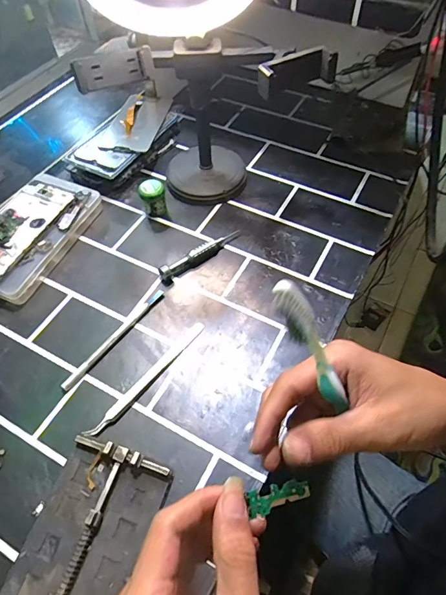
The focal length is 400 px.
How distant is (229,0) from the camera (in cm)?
35.2

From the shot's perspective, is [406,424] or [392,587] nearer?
[406,424]

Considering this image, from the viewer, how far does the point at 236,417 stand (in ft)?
1.201

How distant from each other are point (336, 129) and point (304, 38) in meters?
0.137

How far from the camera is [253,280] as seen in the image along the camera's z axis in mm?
457

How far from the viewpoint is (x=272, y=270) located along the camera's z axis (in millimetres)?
467

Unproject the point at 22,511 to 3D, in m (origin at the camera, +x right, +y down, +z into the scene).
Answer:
(-0.162, 0.173, 0.326)

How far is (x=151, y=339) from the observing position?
0.416m

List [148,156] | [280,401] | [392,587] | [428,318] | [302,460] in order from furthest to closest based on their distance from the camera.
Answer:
1. [428,318]
2. [148,156]
3. [392,587]
4. [280,401]
5. [302,460]

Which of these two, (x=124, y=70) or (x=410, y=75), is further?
(x=410, y=75)

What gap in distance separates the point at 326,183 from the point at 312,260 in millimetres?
140

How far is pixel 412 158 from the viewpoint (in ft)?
1.885

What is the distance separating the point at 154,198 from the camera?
0.494m

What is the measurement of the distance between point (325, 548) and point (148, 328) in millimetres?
374

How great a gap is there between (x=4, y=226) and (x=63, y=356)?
16.8 centimetres

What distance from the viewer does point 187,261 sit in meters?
0.459

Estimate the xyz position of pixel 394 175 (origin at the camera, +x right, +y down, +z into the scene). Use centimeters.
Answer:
(23.3, -16.6, 54.9)

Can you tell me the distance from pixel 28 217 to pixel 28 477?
0.287 metres

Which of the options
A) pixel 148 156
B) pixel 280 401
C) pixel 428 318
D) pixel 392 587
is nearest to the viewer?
pixel 280 401

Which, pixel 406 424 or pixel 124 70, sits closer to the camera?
pixel 406 424

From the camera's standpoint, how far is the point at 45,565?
0.986 feet

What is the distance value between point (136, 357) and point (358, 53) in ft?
1.743

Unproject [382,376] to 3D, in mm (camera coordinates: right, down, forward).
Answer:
(96, 48, 244)
